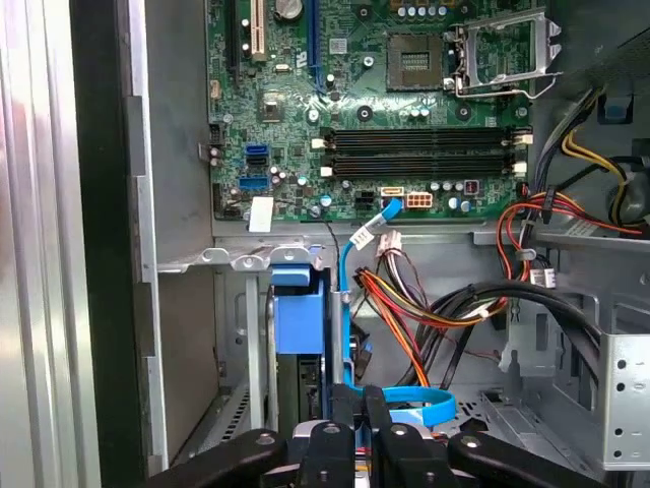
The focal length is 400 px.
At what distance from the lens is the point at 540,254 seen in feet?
0.928

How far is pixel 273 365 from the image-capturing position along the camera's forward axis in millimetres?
187

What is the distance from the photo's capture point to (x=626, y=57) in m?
0.235

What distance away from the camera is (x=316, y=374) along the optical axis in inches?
7.28

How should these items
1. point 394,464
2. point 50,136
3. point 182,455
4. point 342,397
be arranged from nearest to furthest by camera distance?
point 394,464 < point 342,397 < point 182,455 < point 50,136

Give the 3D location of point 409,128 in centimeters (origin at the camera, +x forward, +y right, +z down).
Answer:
(30.3, 6.4, -9.1)

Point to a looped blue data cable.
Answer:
[421, 400]

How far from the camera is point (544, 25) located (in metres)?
0.275

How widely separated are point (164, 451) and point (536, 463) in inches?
5.87

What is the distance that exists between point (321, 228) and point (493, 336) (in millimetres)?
169

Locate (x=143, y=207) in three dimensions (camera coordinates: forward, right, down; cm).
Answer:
(16.6, -7.5, -1.7)

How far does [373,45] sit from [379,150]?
0.081 meters

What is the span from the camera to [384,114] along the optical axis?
12.06 inches

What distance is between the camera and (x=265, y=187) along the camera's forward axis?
0.310 meters

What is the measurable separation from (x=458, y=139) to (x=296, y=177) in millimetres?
126

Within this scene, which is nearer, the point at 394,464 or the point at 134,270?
the point at 394,464

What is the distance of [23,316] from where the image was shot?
13.64 inches

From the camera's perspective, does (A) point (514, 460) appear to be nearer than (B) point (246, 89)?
Yes
